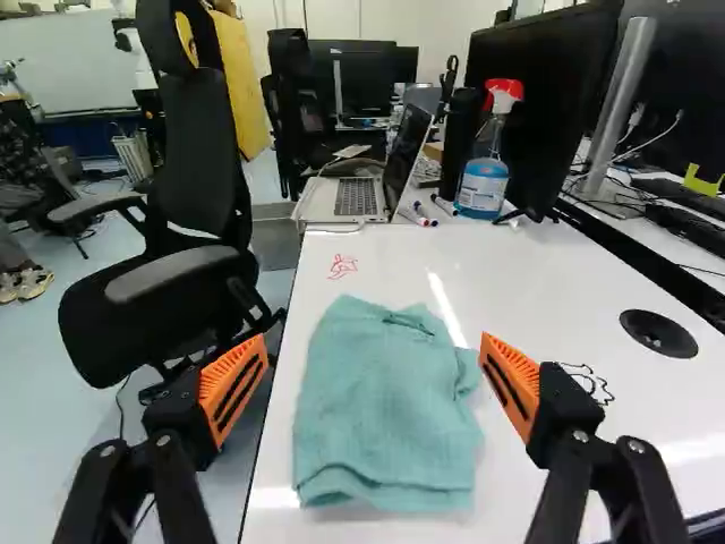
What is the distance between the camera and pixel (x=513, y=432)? Somewhere near 0.251m.
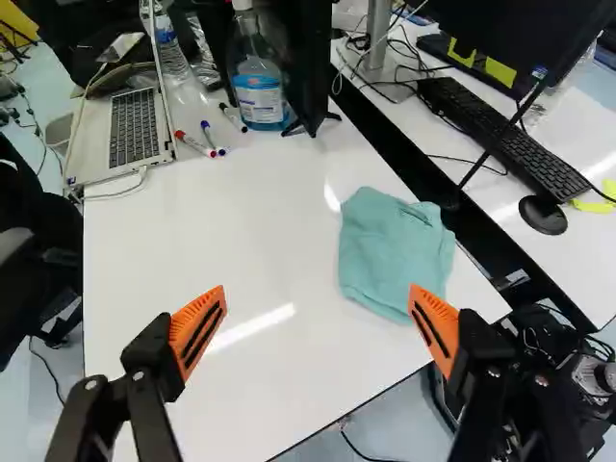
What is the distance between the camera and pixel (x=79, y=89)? Somewhere near 0.599m.
